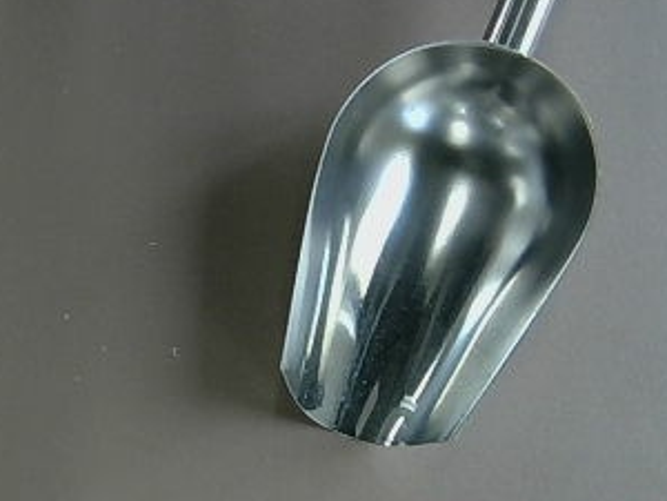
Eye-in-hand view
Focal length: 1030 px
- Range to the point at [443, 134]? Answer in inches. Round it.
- 16 inches
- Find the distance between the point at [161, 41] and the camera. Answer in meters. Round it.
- 0.41 meters
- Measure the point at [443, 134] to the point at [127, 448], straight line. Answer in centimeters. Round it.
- 17 centimeters
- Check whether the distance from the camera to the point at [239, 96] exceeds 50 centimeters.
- no
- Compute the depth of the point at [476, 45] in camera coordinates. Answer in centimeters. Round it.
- 38 centimeters
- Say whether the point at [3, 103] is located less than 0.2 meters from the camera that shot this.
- no
